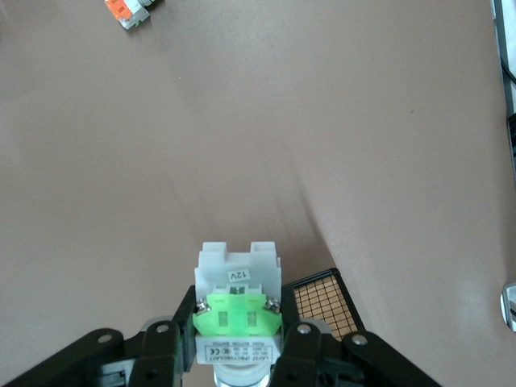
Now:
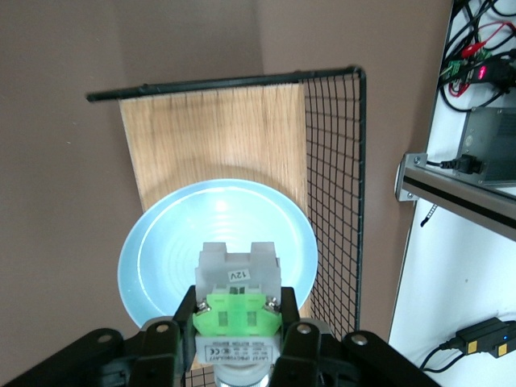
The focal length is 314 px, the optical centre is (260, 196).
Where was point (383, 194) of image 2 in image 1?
[491, 327]
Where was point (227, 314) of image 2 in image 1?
moved
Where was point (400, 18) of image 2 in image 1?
[454, 177]
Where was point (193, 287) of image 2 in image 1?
on the gripper
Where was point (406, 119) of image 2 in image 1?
[494, 256]
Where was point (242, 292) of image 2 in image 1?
moved
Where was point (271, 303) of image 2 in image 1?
moved
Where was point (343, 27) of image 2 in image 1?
[397, 207]
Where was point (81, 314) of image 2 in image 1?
out of view
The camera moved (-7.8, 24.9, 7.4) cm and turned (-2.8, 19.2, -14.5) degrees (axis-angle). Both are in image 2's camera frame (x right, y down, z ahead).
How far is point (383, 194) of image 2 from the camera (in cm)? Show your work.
Match in image 1: (491, 327)
Lens distortion: small
Corrected for the turn = (491, 327) rotated by (2.8, -19.2, 14.5) degrees = (325, 325)
Shift in y = 325 - 194 = 131 px
Pixels from centre = 325 - 196 = 129 px
Depth = (focal length * move down - pixels from centre * move ahead) / shift = (314 * 24.9 - 129 * 7.4) / 131 = (7818.6 - 954.6) / 131 = 6864 / 131 = 52.4 cm
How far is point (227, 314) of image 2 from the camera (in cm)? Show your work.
Match in image 1: it moved, so can't triangulate
Depth by eye ~ 12.8 cm
